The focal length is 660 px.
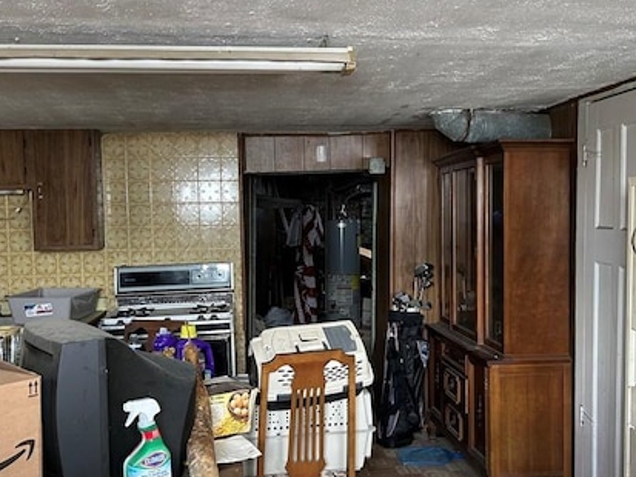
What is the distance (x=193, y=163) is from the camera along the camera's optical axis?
492 centimetres

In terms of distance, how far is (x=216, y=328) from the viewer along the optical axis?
14.5 ft

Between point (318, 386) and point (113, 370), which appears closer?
point (113, 370)

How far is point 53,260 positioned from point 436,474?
122 inches

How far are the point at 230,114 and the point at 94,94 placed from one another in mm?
919

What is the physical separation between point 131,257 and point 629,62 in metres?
3.60

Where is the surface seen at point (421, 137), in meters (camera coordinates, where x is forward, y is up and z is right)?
(4.85, 0.74, 0.76)

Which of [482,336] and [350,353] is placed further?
[482,336]

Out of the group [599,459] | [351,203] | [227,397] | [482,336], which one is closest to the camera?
[227,397]

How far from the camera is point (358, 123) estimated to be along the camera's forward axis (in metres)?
4.42

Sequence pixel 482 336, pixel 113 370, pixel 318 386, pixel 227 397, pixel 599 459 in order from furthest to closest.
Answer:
pixel 482 336 → pixel 599 459 → pixel 318 386 → pixel 227 397 → pixel 113 370

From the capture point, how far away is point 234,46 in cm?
199

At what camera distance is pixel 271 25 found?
6.46 feet

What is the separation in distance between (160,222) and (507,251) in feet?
8.62

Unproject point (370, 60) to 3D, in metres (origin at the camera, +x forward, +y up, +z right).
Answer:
(2.49, 0.67, 0.20)

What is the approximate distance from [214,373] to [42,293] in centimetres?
145

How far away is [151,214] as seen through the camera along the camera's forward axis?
4.91 m

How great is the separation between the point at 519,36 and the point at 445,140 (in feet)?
8.82

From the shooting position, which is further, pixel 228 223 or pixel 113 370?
pixel 228 223

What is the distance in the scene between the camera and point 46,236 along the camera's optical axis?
4614mm

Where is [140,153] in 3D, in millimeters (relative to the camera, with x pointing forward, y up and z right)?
(4883, 629, -1308)

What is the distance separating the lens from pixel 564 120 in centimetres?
364

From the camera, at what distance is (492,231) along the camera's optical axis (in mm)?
3676
